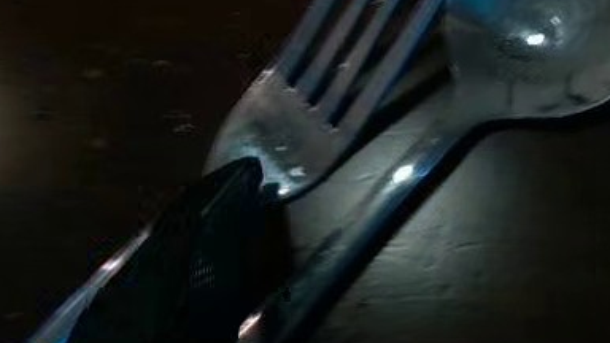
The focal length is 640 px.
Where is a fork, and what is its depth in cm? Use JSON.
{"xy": [299, 118], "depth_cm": 10.8}
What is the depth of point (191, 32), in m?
0.122
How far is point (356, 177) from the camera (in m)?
0.108
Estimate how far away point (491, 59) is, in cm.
10.9
